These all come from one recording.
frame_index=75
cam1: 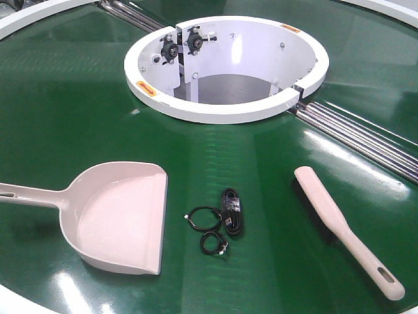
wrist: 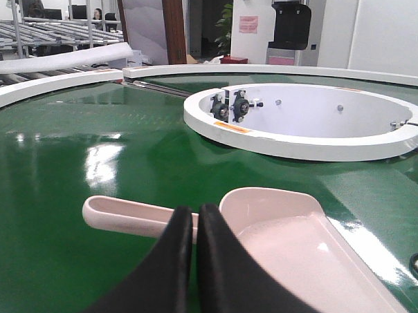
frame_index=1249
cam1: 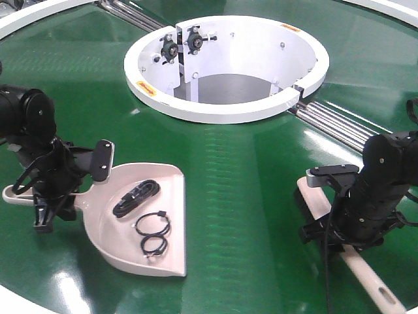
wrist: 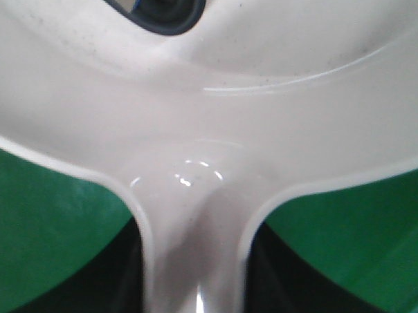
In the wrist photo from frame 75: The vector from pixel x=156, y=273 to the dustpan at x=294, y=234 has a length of 0.359 m.
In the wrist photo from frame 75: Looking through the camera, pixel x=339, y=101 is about 1.117 m away.
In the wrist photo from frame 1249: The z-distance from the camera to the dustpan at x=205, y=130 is 0.136 m.
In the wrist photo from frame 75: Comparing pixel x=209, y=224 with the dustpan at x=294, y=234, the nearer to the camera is pixel x=209, y=224.
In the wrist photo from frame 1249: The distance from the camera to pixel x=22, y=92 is 0.112 m.
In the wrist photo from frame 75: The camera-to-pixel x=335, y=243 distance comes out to 0.403 m.
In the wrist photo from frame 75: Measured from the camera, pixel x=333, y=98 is 1.126 m away.
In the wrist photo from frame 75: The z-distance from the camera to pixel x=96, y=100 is 1.041 m.
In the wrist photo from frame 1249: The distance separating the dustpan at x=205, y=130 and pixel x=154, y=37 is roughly 0.044 m.
